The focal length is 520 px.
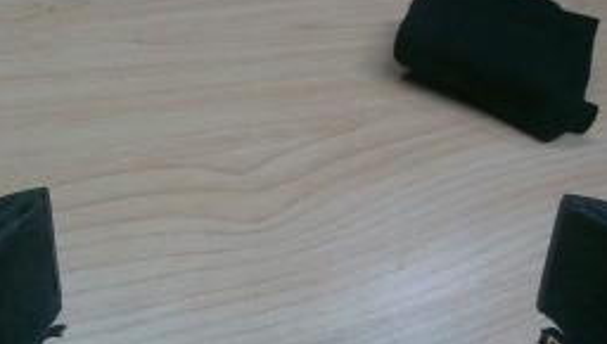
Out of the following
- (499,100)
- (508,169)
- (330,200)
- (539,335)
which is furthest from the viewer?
(499,100)

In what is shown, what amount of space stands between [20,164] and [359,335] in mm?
136

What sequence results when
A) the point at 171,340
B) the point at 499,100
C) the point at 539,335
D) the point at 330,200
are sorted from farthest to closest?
the point at 499,100 > the point at 330,200 > the point at 539,335 > the point at 171,340

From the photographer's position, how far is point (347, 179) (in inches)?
8.02

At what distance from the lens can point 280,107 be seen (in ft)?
0.769

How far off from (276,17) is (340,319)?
200 mm

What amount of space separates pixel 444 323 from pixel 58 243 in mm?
125

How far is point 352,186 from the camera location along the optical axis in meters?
0.201

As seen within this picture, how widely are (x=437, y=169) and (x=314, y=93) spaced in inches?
2.69

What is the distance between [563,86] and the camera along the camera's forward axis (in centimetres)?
23.7

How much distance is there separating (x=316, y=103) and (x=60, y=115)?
113 millimetres

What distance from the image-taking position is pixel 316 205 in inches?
7.50

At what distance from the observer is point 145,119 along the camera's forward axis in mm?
214

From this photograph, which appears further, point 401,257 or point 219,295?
point 401,257

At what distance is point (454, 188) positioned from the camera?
209 mm

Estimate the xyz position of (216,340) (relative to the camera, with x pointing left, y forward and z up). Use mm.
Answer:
(25, 143, -48)

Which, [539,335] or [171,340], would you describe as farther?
[539,335]

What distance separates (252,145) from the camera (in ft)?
0.693

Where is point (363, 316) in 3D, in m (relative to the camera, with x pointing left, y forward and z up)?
(-0.018, 0.157, -0.044)

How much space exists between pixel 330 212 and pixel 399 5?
196mm

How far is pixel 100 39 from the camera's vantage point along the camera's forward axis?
0.851ft

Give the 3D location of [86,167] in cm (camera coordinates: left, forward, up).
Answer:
(8.2, 18.8, 0.2)

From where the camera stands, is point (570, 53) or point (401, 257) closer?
point (401, 257)
